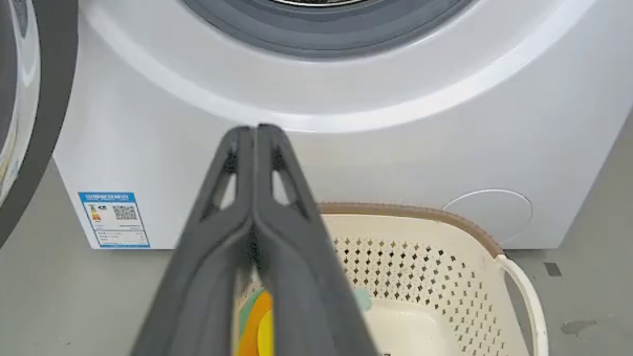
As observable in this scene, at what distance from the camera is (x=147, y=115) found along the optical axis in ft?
1.656

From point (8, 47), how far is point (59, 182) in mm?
551

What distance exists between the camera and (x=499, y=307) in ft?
1.726

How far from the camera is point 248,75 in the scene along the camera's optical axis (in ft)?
1.626

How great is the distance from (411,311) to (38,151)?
0.454 m

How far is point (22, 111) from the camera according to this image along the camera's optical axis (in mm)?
294

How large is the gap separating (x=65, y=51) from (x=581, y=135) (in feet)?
1.642

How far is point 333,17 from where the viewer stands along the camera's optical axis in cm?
47.2

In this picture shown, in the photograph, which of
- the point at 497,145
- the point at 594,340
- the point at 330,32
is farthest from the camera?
the point at 594,340

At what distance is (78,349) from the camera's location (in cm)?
60.9

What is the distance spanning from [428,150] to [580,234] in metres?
0.329

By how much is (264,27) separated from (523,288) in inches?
12.93

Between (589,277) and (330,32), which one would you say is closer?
(330,32)

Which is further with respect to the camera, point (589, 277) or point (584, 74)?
point (589, 277)

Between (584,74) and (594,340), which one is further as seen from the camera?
(594,340)

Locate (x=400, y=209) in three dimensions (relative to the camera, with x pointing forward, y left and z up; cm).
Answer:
(56.4, -8.7, -3.4)

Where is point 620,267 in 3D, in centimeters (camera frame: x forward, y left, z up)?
(70.9, -39.0, -11.4)

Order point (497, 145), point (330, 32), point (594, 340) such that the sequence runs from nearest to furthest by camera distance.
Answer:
point (330, 32) → point (497, 145) → point (594, 340)

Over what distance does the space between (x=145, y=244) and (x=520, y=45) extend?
495mm

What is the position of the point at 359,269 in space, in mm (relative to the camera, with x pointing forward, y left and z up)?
(624, -47, -107)

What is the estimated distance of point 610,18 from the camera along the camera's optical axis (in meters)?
0.444

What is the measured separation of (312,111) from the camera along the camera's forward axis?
1.726ft

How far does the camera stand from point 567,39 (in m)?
0.459
